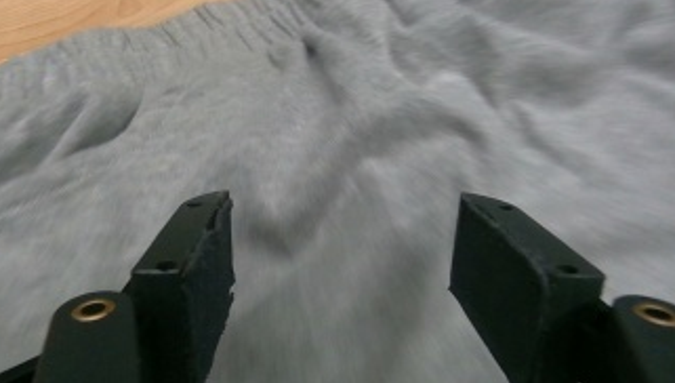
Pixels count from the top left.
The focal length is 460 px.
Q1. Quick one: depth of the point at (577,125)?
A1. 17.8 cm

Q2. What distance separates the ribbed waistband at pixel (200,30) from the camera?
A2. 19.8 cm

Q3. between the point at (533,253) and the point at (101,91) which is further from camera
A3. the point at (101,91)

Q4. For this image, determine the depth of the point at (570,83).
A4. 18.8 cm

Q5. Let me know the depth of the point at (255,45).
A5. 19.4 cm

